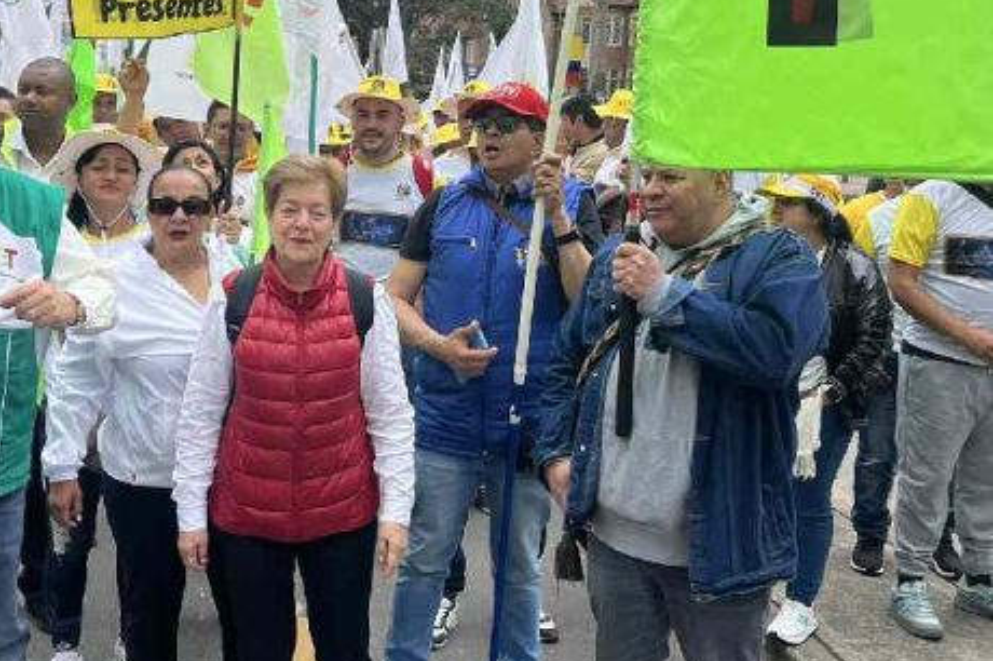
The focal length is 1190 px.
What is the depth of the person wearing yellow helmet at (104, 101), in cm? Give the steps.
Opposite edges: (106, 73), (104, 124)
Physical size ≈ 35.1 cm
Size in the image = √((106 − 104)² + (124 − 73)²) = 51 px
Depth = focal length × physical size ÷ size in the image = 1190 × 35.1 ÷ 51 = 819.0 cm
